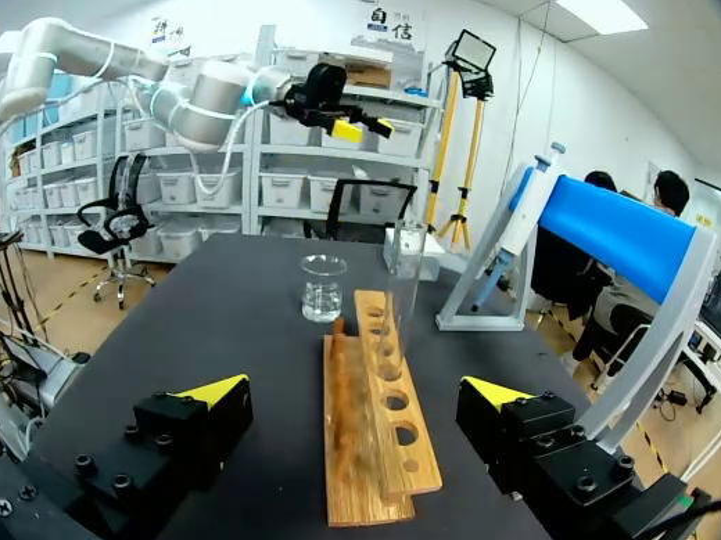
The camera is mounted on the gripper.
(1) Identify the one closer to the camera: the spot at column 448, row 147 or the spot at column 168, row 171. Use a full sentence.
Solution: Measured from the camera, the closer of the spot at column 448, row 147 and the spot at column 168, row 171 is the spot at column 168, row 171.
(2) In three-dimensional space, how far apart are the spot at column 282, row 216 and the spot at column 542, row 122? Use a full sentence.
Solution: The distance separating the spot at column 282, row 216 and the spot at column 542, row 122 is roughly 8.0 feet.
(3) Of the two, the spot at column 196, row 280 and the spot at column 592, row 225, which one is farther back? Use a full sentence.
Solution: From the camera's viewpoint, the farther of the spot at column 196, row 280 and the spot at column 592, row 225 is the spot at column 196, row 280.
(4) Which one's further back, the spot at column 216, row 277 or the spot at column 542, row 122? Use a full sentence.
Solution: Of the two, the spot at column 216, row 277 and the spot at column 542, row 122, the farther is the spot at column 542, row 122.
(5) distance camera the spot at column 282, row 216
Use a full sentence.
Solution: From the viewpoint of this photo, the spot at column 282, row 216 is 6.5 feet away.
